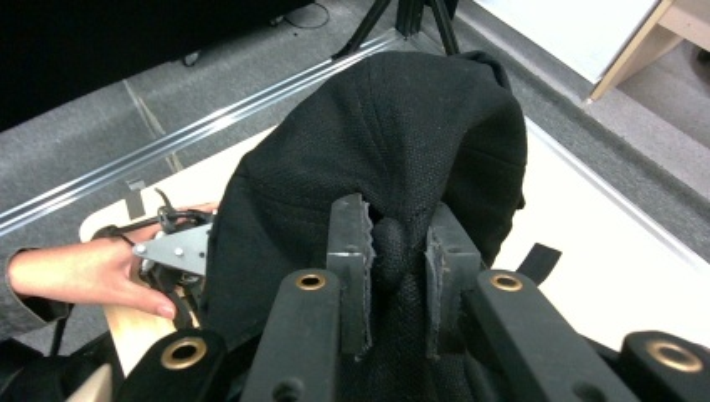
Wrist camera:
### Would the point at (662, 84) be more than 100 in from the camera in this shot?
No

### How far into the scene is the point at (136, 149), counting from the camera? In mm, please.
The distance between the lens and the point at (136, 149) is 1317 mm.

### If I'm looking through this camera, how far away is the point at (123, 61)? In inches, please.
The distance from the camera to the point at (123, 61) is 51.5 in.

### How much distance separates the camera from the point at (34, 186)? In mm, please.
The distance from the camera to the point at (34, 186) is 1228 mm.

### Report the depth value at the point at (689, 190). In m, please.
The point at (689, 190) appears at a camera distance of 1.212 m.

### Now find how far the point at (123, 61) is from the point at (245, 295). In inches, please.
Straight-line distance, the point at (245, 295) to the point at (123, 61): 59.6 in.

